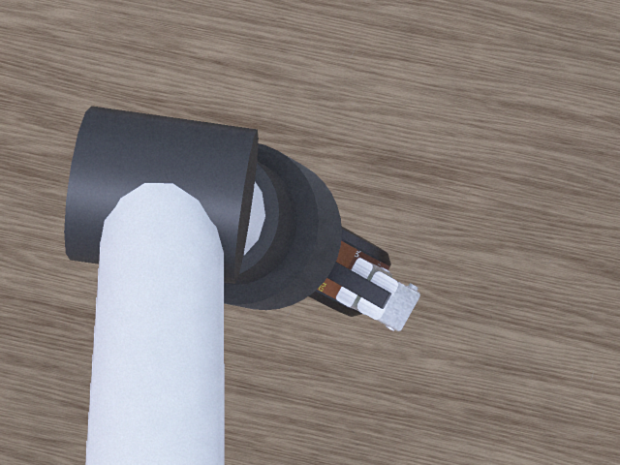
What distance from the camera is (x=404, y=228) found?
2110 mm

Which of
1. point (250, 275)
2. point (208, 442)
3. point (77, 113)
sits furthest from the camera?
point (77, 113)

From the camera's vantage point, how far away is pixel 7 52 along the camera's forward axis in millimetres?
2189

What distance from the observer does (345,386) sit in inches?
79.84

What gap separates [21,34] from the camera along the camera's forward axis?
86.63 inches

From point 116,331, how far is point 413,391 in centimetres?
143.1

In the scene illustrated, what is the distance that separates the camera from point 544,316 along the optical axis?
2070mm

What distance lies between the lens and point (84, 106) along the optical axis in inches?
85.15

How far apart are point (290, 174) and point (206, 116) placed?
1376mm

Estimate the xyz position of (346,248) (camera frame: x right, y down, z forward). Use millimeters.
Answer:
(17, 7, 884)

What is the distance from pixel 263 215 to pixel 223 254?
87 millimetres

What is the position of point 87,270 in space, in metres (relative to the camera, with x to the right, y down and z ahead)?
(-0.241, 0.041, 2.076)

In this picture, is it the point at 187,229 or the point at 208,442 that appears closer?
the point at 208,442

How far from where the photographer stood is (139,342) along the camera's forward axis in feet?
1.986

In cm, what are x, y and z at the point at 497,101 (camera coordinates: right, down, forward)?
(21.3, -14.9, 218.2)

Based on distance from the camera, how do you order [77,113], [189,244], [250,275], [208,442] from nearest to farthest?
[208,442] < [189,244] < [250,275] < [77,113]

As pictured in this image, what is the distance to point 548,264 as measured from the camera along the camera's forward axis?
2.096 metres

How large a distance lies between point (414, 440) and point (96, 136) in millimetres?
1372

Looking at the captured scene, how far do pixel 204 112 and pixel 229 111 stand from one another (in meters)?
0.027

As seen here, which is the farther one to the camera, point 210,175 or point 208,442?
point 210,175

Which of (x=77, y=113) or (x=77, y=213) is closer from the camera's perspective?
(x=77, y=213)

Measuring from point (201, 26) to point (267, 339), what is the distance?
1.301 ft

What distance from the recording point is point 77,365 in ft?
6.654
